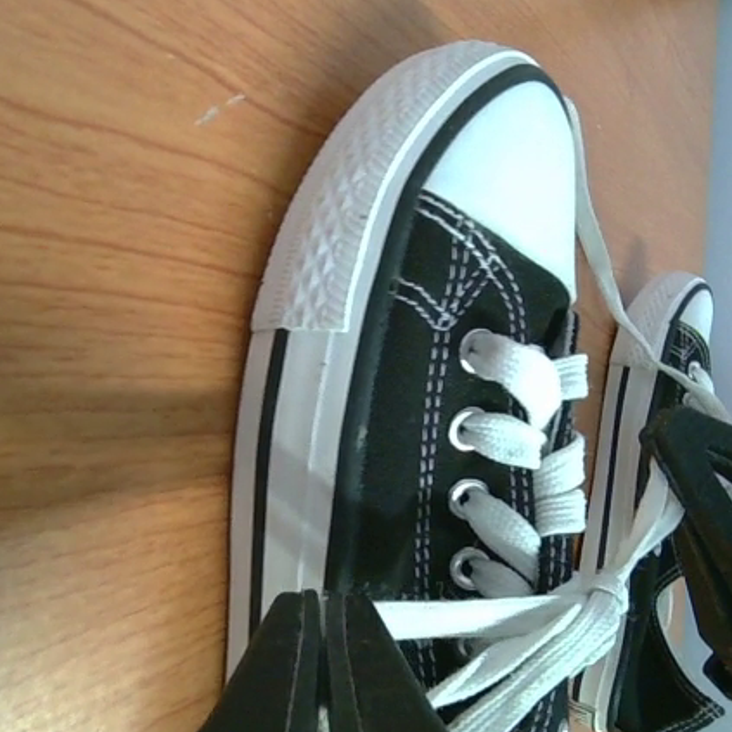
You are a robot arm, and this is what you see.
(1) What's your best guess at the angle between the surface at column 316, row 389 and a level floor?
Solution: Around 66 degrees.
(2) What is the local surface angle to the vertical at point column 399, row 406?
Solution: Around 83 degrees.
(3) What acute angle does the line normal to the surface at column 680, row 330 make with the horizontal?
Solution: Around 53 degrees.
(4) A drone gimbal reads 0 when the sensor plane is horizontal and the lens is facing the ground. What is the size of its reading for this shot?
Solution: Around 57 degrees.
